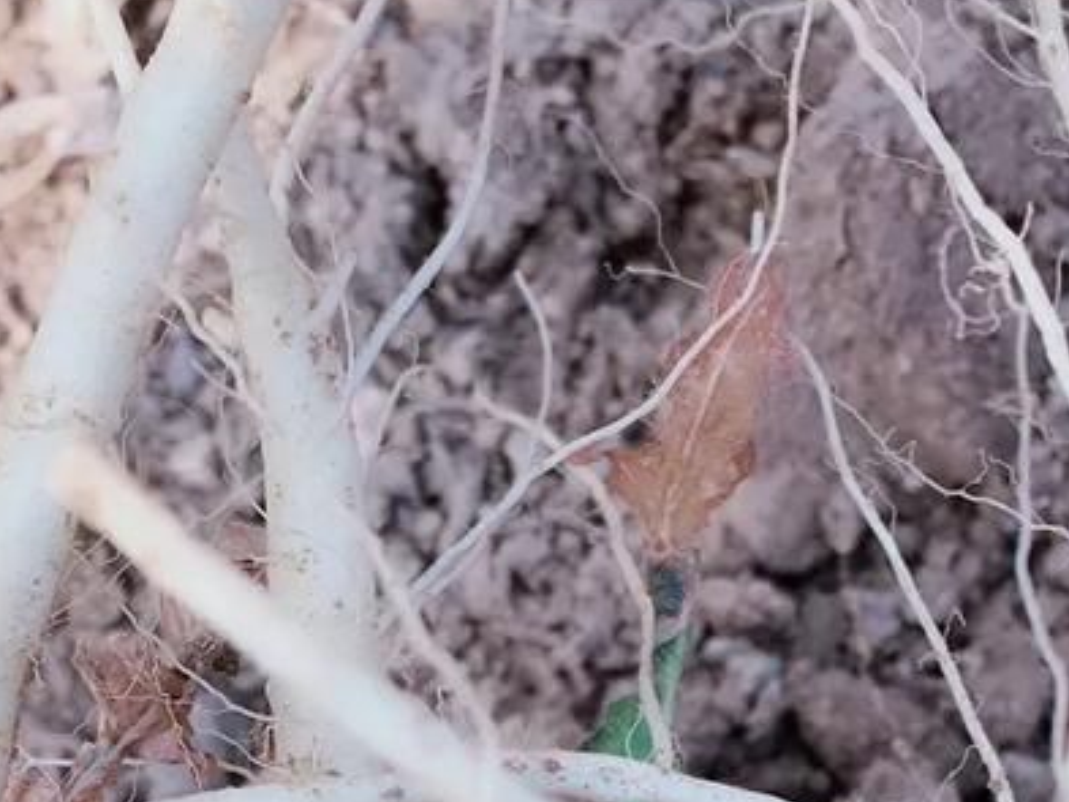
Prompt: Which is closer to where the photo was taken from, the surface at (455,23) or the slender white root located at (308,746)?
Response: Closer: the slender white root located at (308,746)

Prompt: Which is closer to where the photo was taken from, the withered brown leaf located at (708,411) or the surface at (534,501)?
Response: Closer: the withered brown leaf located at (708,411)

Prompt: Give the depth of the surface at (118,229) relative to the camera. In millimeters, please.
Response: Close to 200 millimeters.

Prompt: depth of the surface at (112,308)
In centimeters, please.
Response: Estimated at 20.1 centimeters.

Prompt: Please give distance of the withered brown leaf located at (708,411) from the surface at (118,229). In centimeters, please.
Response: Approximately 4.8 centimeters.

